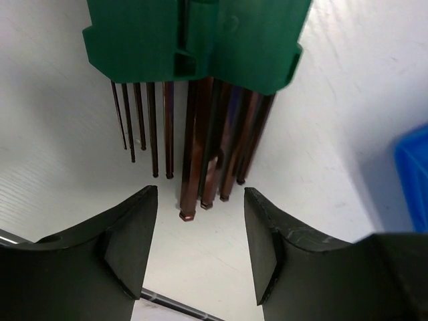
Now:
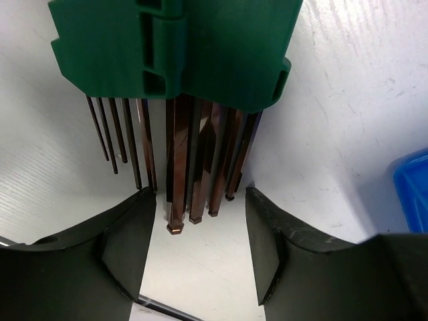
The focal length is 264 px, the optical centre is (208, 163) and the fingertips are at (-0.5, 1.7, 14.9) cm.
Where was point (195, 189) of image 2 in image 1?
[208, 175]
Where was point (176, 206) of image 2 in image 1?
[190, 192]
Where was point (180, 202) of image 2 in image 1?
[195, 187]
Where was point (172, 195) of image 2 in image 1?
[189, 180]
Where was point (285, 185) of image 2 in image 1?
[294, 165]
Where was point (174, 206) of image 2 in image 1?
[189, 191]
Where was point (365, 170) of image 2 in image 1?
[368, 147]
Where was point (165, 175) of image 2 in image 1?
[182, 160]
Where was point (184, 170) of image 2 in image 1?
[201, 155]
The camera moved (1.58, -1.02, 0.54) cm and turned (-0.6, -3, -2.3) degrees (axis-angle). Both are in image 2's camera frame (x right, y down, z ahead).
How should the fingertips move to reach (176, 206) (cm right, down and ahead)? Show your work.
Match in image 1: (190, 192)
Lens distortion: small
With the camera's turn undone = (190, 192) rotated by (0.6, 3, 2.3) degrees = (203, 189)
Disparity in x = 203 − 176 = 27 px
Pixels from centre = 203 − 208 = -5 px
Depth = (focal length × move right − pixels from centre × move ahead) ÷ disparity = (264 × 1.58 − (-5) × 0.54) ÷ 27 = (417.12 − (-2.7)) ÷ 27 = 419.82 ÷ 27 = 15.5 cm
Right of the camera = (x − centre x) × depth ÷ focal length = (176 − 208) × 15.5 ÷ 264 = -1.9 cm
Down from the camera = (y − centre y) × depth ÷ focal length = (206 − 163) × 15.5 ÷ 264 = 2.5 cm
Offset = (right, down, depth) − fingertips = (-1.9, 2.5, 15.5) − (-0.5, 1.7, 14.9) = (-1.4, 0.8, 0.6) cm
Between the fingers? maybe
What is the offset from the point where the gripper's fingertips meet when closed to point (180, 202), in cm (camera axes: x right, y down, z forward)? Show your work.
Match in image 1: (195, 187)
Lens distortion: small
With the camera's turn undone = (195, 187) rotated by (0.6, 3, 2.3) degrees = (208, 184)
Disparity in x = 208 − 180 = 28 px
Pixels from centre = 208 − 208 = 0 px
Depth = (focal length × move right − pixels from centre × move ahead) ÷ disparity = (264 × 1.58 − 0 × 0.54) ÷ 28 = (417.12 − 0) ÷ 28 = 417.12 ÷ 28 = 14.9 cm
Right of the camera = (x − centre x) × depth ÷ focal length = (180 − 208) × 14.9 ÷ 264 = -1.6 cm
Down from the camera = (y − centre y) × depth ÷ focal length = (202 − 163) × 14.9 ÷ 264 = 2.2 cm
Offset = (right, down, depth) − fingertips = (-1.6, 2.2, 14.9) − (-0.5, 1.7, 14.9) = (-1.1, 0.5, 0.0) cm
Between the fingers? yes
